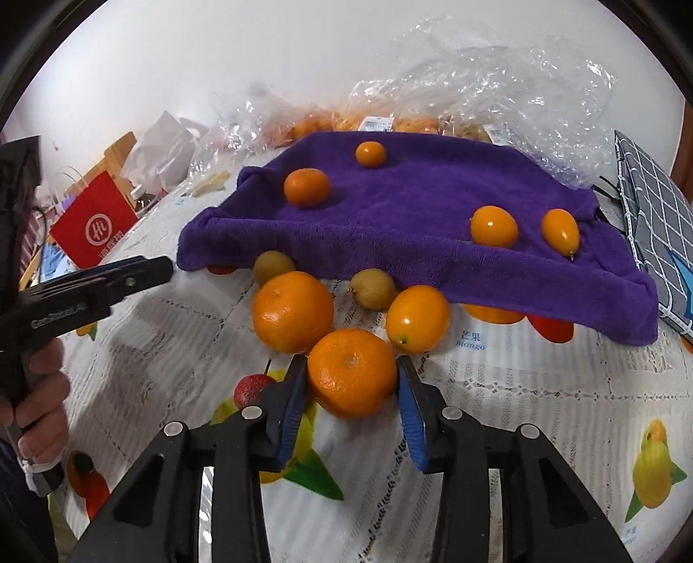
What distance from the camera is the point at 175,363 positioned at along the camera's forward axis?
0.469 ft

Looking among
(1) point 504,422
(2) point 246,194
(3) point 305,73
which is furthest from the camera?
(3) point 305,73

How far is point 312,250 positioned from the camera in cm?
16.3

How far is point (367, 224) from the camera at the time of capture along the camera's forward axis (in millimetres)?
206

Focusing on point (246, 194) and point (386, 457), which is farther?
point (246, 194)

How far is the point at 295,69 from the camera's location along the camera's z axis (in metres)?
0.37

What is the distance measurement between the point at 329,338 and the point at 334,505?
0.08 metres

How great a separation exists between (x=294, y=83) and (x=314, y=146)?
261 mm

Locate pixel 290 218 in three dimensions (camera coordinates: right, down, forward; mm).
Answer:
(-54, -68, 226)

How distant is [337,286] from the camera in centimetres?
17.2

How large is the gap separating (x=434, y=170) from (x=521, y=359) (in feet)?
0.72

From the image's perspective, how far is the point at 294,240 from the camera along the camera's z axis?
0.16 meters

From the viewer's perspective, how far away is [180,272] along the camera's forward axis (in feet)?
0.66

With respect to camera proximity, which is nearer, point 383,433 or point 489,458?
point 489,458

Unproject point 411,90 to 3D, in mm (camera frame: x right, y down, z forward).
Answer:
(95, -322, 322)

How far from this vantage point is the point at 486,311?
5.80 inches

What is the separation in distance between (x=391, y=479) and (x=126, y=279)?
176 millimetres

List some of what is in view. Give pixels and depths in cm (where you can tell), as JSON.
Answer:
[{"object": "tangerine", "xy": [306, 187], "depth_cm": 21.3}, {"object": "kumquat", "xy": [416, 318], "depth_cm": 12.1}, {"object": "grey checked pouch", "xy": [649, 208]}, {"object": "purple towel", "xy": [411, 204], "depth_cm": 21.9}, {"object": "red paper bag", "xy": [93, 221]}]
